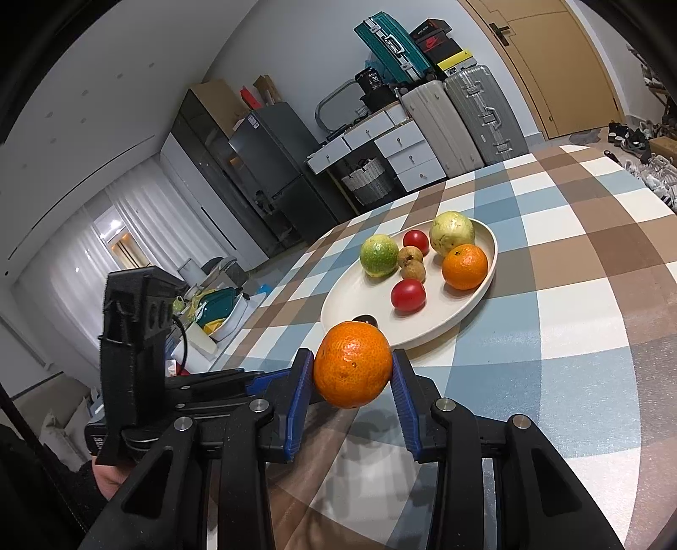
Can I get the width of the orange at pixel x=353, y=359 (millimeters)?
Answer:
34 millimeters
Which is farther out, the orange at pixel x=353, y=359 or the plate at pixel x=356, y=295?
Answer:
The plate
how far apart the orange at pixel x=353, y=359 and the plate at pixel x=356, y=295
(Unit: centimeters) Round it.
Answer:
21 centimeters
